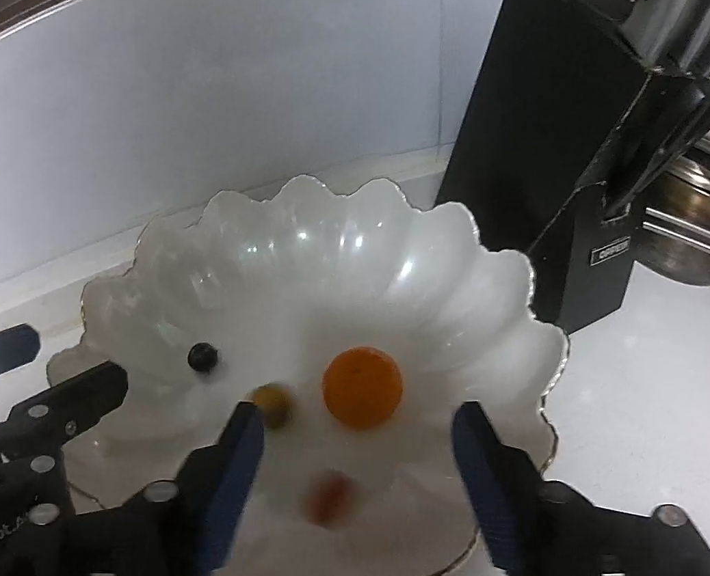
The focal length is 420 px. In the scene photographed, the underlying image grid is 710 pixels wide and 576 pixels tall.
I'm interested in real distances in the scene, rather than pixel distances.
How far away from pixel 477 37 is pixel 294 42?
6.28 inches

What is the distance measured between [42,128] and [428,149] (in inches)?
12.70

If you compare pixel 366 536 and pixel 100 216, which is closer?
pixel 366 536

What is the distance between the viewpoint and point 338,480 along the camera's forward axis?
0.210 meters

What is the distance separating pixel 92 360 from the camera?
0.220m

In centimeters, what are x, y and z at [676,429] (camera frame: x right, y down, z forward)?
(21.6, 9.4, 21.2)

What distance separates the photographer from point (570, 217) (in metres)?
0.219

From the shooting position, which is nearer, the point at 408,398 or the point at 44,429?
the point at 44,429

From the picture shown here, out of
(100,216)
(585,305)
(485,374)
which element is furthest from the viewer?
(100,216)

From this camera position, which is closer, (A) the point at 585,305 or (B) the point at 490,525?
(B) the point at 490,525

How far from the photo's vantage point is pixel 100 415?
128 mm

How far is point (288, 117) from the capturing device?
11.86 inches

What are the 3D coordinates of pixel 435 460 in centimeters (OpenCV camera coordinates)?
(4.2, 9.1, 20.6)

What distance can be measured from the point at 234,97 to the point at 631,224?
291 mm

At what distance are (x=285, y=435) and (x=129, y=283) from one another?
14.8 cm

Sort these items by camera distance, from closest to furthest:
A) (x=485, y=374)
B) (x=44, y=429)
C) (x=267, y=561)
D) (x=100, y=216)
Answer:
(x=44, y=429) → (x=267, y=561) → (x=485, y=374) → (x=100, y=216)

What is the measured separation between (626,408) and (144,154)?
0.382m

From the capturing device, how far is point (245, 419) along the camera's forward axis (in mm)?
102

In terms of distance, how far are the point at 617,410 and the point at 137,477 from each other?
292 millimetres

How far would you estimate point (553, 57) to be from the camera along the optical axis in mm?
180

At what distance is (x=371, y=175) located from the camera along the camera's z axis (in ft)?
1.168

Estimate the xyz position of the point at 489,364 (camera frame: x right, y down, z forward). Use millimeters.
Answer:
(77, 44, 232)

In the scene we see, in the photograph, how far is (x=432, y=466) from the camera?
20.3 cm
